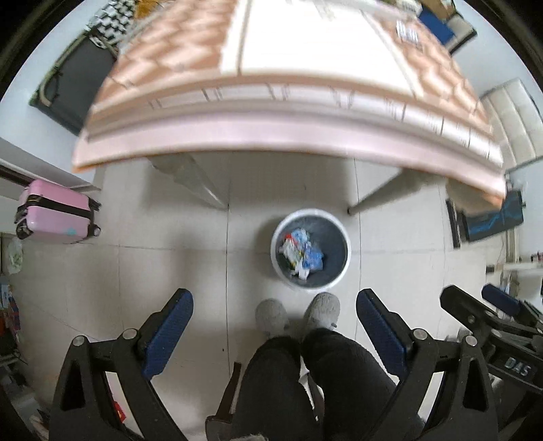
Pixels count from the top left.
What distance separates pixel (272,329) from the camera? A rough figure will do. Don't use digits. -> seven hundred sixty-one millimetres
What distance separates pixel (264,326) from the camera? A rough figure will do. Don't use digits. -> seven hundred eighty-eight millimetres
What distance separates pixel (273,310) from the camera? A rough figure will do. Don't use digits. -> seven hundred ninety-eight millimetres
